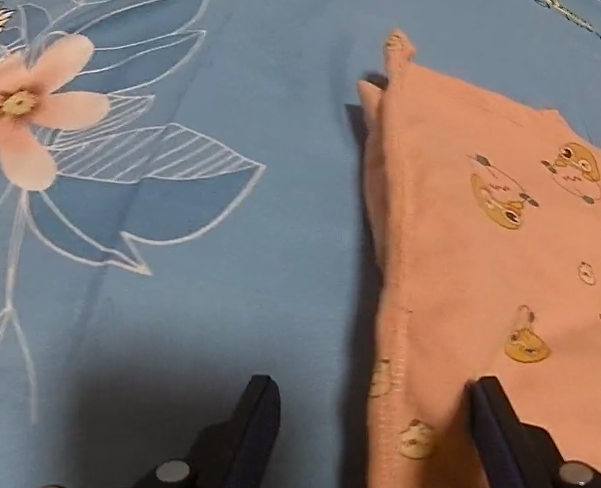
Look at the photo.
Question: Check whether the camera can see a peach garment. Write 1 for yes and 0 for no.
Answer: 1

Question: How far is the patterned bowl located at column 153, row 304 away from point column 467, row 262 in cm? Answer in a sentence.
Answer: No patterned bowl in view, so I can't say.

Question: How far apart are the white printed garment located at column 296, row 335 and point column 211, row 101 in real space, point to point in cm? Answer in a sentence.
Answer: I can't see the white printed garment here.

